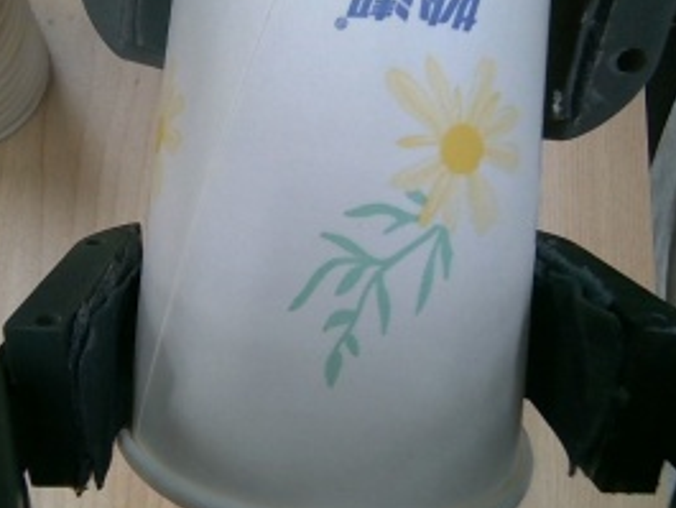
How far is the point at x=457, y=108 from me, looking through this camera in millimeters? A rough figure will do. 71 mm
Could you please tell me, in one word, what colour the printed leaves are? Green
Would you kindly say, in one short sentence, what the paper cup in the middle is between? The paper cup is between the dark gripper fingers.
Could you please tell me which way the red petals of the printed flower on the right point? The petals of that printed flower are actually yellow rather than red, and they spread outwards in all directions.
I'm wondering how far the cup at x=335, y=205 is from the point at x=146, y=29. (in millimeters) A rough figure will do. 39 mm
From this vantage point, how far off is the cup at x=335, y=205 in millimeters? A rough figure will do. 69 mm
